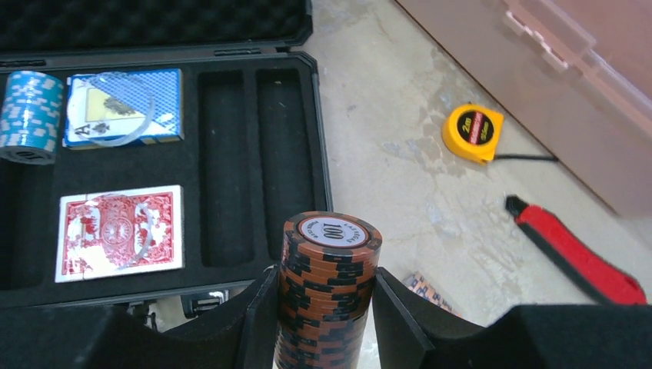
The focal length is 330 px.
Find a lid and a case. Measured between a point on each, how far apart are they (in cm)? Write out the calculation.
Lid: at (48, 27), depth ~ 29.1 cm
Case: at (245, 164), depth ~ 30.2 cm
Offset across the image ~ 21.0 cm
Depth offset = 30.2 - 29.1 = 1.1 cm
Distance = sqrt(offset across the image**2 + depth offset**2) = sqrt(21.0**2 + 1.1**2) = 21.0 cm
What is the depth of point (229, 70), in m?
0.30
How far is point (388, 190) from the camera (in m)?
0.34
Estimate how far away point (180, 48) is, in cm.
30.2
